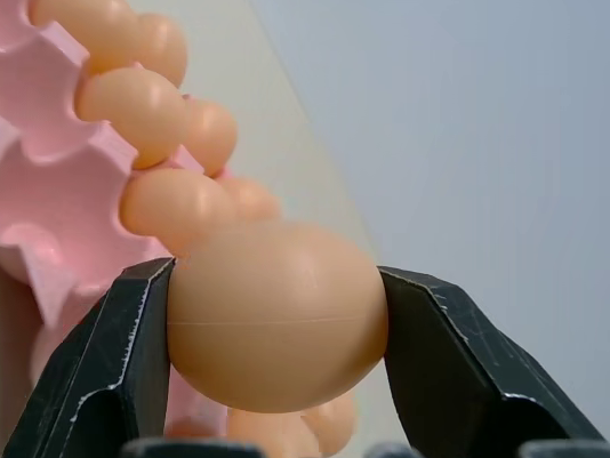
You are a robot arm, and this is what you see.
Tell me how wide the egg at [277, 308] is.
(a) 0.04 m (b) 0.08 m
Answer:
(a) 0.04 m
